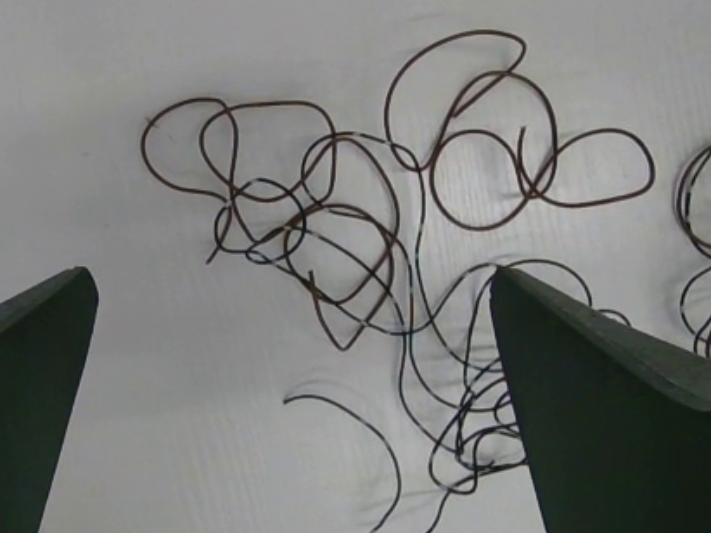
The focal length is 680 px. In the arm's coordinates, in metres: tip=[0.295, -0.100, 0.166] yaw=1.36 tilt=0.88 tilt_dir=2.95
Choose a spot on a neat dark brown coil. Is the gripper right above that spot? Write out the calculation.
Neat dark brown coil: pixel (384, 300)
Where the gripper would land: (306, 243)
Error right in the picture ≈ 0.034 m
Error up in the picture ≈ -0.025 m
Picture right, in the arm's axes = (cos(yaw), sin(yaw)) = (cos(1.36), sin(1.36)) = (0.209, 0.978)
Picture up, in the arm's axes = (-sin(yaw), cos(yaw)) = (-0.978, 0.209)
Move = error right * picture right + error up * picture up = 0.034 * (0.209, 0.978) + (-0.025) * (-0.978, 0.209) = (0.032, 0.028) m
Goal = tip + move = (0.295, -0.100) + (0.032, 0.028) = (0.327, -0.072) m
Length of the move = sqrt(0.032^2 + 0.028^2) = 0.043 m
Lined up (within 0.02 m)? 0.043 >= 0.02, so no
